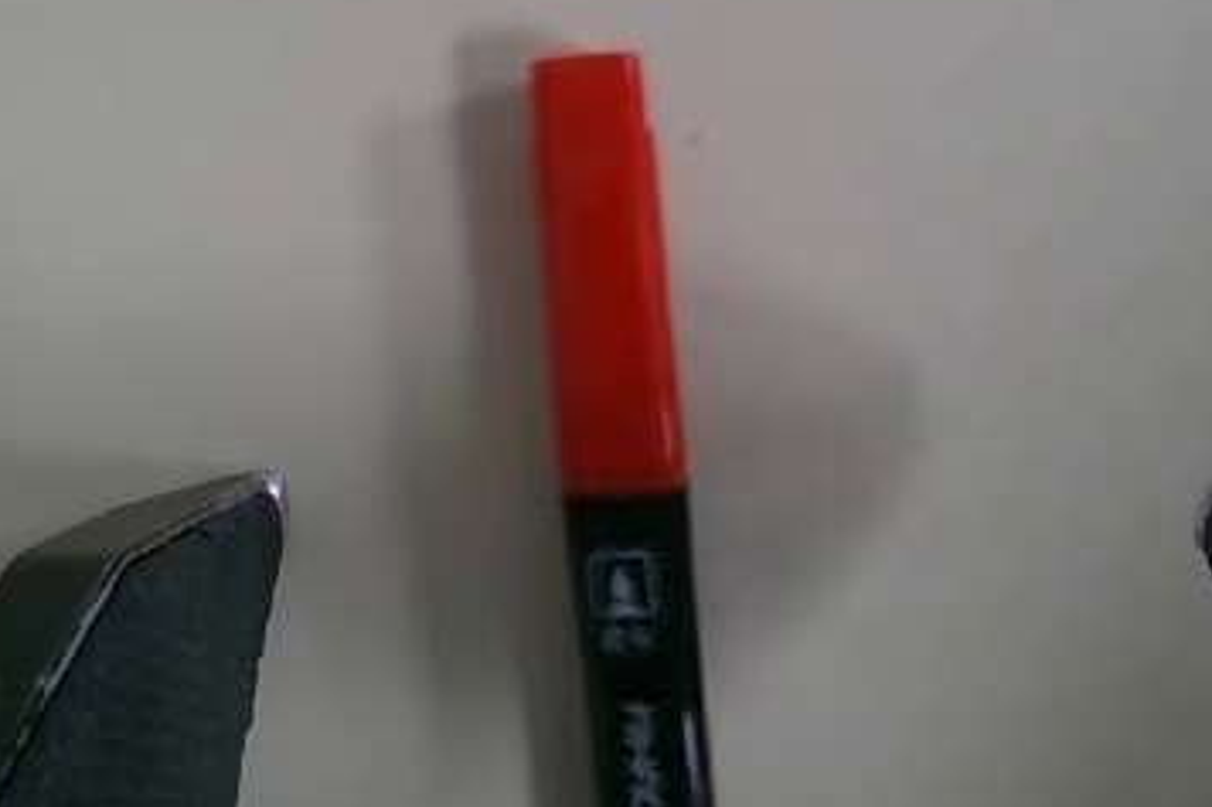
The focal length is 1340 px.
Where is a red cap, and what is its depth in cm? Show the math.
Pixel: (604, 263)
Edges: (586, 55), (626, 492)
Size in the image = √((626 - 586)² + (492 - 55)²) = 439 px
Real size ≈ 3.6 cm
Distance = focal length · real size / size in the image = 1340 · 3.6 / 439 = 11.0 cm
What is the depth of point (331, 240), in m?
0.106
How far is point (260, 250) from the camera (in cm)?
10.4
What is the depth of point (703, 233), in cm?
11.5
